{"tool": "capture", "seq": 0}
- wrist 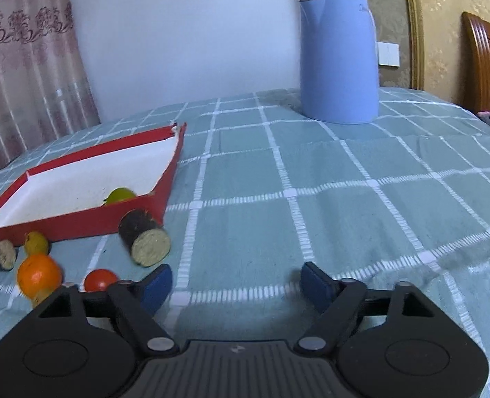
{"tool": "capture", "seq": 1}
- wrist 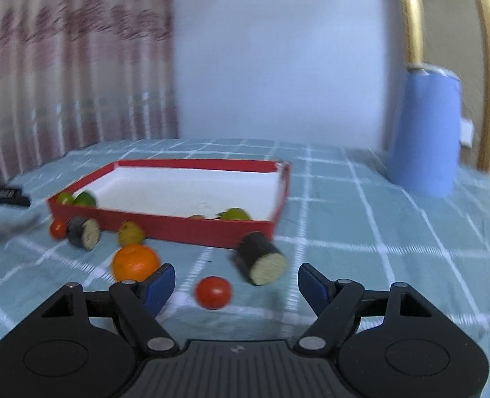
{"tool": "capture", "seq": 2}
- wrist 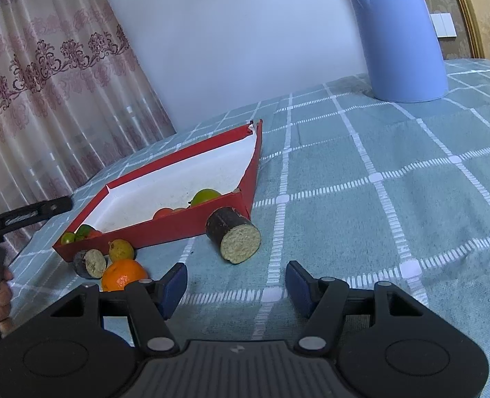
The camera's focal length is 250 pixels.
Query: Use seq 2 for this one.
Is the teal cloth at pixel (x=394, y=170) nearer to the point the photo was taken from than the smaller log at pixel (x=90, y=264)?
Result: Yes.
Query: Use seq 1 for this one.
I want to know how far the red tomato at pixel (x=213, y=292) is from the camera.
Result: Close to 17.6 centimeters.
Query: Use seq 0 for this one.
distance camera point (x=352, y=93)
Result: Somewhere near 35.9 centimeters.
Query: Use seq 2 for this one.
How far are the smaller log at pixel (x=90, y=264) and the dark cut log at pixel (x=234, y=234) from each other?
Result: Approximately 18.3 centimeters.
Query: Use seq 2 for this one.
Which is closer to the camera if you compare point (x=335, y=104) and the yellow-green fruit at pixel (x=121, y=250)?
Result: The yellow-green fruit at pixel (x=121, y=250) is nearer.
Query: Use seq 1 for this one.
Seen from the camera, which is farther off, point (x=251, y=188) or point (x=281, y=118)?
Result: I think point (x=281, y=118).
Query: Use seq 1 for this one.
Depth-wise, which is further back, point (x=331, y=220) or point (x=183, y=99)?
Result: That would be point (x=183, y=99).
